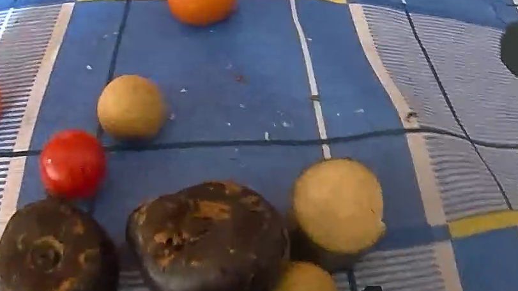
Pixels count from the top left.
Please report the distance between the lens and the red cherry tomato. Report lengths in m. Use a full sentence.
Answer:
The red cherry tomato appears at a camera distance of 0.117 m.
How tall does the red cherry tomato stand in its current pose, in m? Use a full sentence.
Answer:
The red cherry tomato rises 0.021 m from the table.
